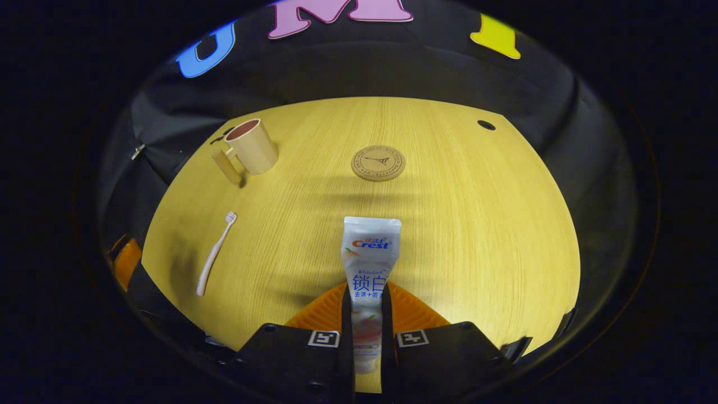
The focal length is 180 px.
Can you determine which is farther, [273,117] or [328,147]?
[273,117]

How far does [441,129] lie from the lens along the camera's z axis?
35.6cm

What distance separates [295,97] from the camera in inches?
19.55

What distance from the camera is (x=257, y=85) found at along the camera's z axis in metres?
0.402

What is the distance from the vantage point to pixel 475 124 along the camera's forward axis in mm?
363

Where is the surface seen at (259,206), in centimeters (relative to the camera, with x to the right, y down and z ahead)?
(-17.2, 0.0, 27.5)

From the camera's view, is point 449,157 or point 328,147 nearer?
point 449,157

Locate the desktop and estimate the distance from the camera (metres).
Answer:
(477,235), 0.210 metres

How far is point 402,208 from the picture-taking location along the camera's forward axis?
0.819 feet

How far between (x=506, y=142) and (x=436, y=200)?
321mm

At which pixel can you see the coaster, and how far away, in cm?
(378, 163), 30.3 cm

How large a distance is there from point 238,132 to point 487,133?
0.575m

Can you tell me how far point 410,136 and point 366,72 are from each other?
0.930ft

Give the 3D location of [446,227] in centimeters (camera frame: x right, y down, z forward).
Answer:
(11.7, 3.2, 22.4)

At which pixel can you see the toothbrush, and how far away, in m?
(213, 255), 0.217 m

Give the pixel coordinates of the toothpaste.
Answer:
[369,255]

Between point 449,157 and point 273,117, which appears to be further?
point 273,117

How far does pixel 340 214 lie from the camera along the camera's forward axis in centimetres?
25.4

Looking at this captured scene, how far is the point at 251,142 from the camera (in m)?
0.258

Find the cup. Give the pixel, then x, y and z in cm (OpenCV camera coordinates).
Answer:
(253, 147), at (-19.3, -12.2, 26.9)

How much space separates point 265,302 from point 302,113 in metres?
0.556

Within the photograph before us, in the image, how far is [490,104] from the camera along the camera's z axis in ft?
1.242
